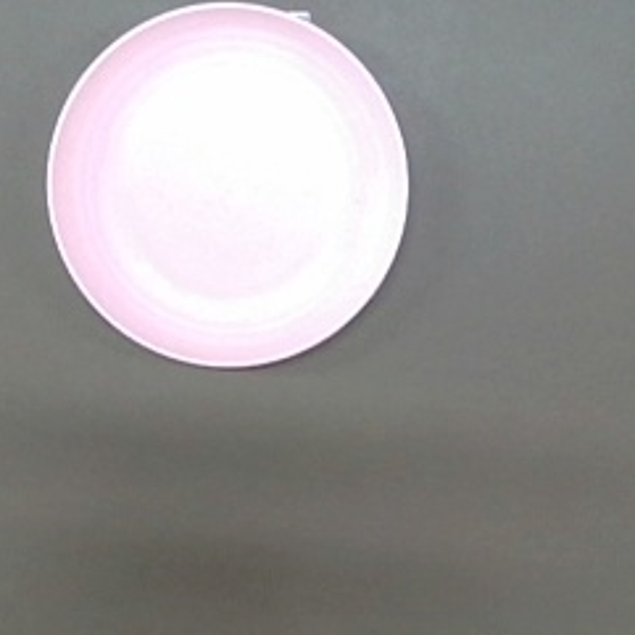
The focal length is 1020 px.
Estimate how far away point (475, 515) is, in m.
0.598
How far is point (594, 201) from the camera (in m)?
0.576
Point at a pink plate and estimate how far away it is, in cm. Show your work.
Location: (230, 164)
Edge pixels: (100, 57), (356, 312)
Apparent span = sqrt((356 - 100)^2 + (312 - 57)^2) = 361 px
Real span: about 19.7 cm
Distance from the camera = focal length * real span / apparent span = 1020 * 19.7 / 361 = 55.7 cm
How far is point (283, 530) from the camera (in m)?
0.603
